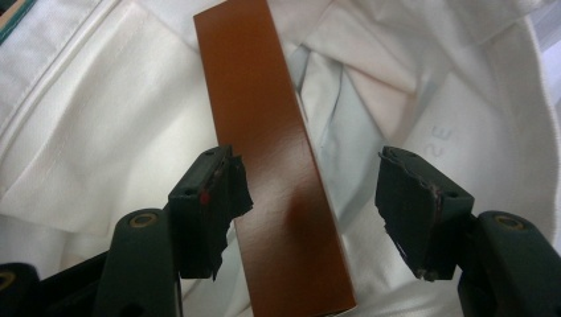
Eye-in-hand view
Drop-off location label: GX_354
which one closer to camera, the spot at (457, 235) or the spot at (286, 74)?
=> the spot at (457, 235)
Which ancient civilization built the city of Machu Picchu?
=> Machu Picchu was built by the Inca civilization.
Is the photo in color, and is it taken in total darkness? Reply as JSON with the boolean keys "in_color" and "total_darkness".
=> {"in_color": true, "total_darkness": false}
Are the camera and the brown box at (278, 178) less than 30 cm apart? Return a boolean.
=> true
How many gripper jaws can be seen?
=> Two jaws
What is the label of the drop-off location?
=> The drop-off location is labeled GX_354.
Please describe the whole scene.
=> A long, brown, slightly shiny rectangular object lies on folded white fabric. Two dark gripper jaws with worn, ragged edges reach in from the left and right sides.
